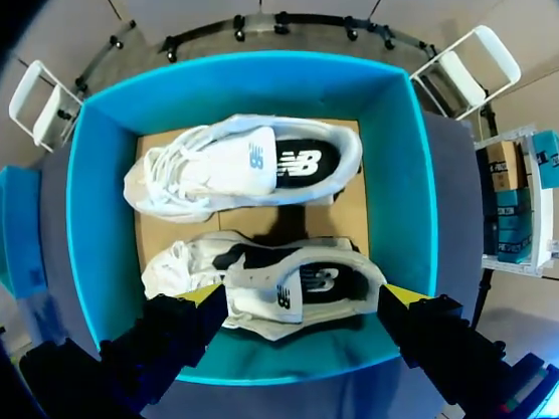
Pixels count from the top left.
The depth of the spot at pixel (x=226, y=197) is 19.2 centimetres.
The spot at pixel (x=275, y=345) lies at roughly 19.4 centimetres from the camera.
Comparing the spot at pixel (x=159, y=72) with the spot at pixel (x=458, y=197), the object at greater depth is the spot at pixel (x=458, y=197).
